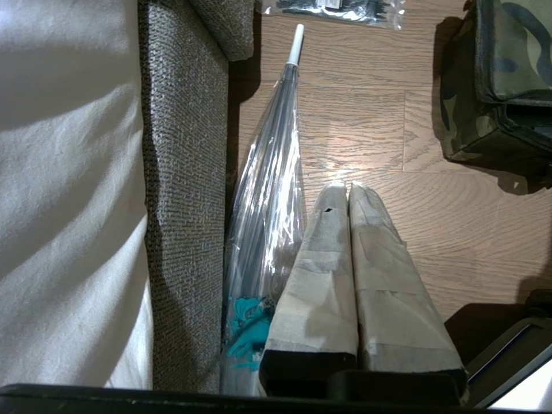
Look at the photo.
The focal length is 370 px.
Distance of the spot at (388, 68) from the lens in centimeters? approx. 58.0 cm
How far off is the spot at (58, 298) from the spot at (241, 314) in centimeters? approx. 35.1 cm
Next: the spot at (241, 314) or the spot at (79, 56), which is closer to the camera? the spot at (79, 56)
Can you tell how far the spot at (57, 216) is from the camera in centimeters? approx. 18.9 cm
